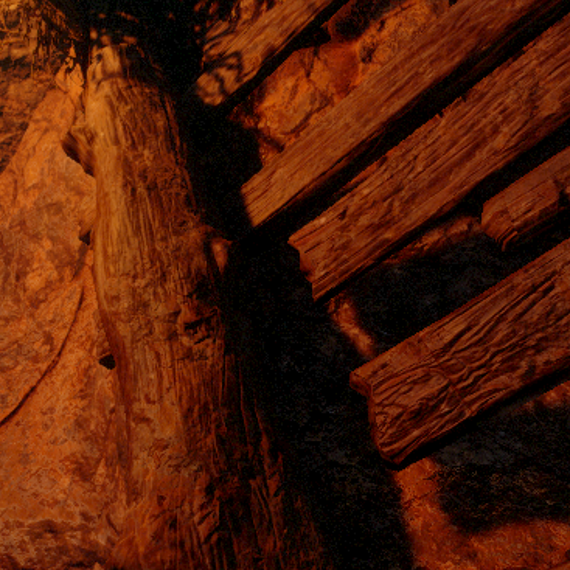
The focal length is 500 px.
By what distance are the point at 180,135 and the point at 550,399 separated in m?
1.32

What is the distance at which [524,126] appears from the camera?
1198 millimetres

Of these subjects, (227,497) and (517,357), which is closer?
(227,497)

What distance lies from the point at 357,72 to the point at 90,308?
1.72 meters

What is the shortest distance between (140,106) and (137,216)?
0.54 metres

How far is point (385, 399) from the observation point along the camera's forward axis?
1.09 meters

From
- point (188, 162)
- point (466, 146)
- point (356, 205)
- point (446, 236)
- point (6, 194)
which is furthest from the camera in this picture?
point (6, 194)

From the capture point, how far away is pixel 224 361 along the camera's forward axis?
3.54 feet

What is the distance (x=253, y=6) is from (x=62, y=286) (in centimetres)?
177

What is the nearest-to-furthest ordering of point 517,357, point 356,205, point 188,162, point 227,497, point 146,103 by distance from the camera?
point 227,497, point 517,357, point 356,205, point 188,162, point 146,103

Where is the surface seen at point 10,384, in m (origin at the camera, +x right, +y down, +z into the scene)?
(-1.50, 0.56, 2.68)

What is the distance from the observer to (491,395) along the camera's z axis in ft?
3.17

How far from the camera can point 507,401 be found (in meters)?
0.96

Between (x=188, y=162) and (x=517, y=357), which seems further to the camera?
(x=188, y=162)

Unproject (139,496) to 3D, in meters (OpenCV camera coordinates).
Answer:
(-0.27, 0.39, 0.87)

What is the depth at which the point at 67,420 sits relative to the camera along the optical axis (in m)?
2.26

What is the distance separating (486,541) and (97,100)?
1.70 meters

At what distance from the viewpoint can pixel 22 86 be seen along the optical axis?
3336 millimetres

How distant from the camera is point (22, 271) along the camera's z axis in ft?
10.3

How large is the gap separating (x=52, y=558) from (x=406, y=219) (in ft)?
6.55

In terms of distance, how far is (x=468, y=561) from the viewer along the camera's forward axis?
3.17 ft

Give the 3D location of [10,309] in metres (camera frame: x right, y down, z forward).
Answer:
(-1.68, 0.17, 3.06)

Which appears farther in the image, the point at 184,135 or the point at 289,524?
the point at 184,135
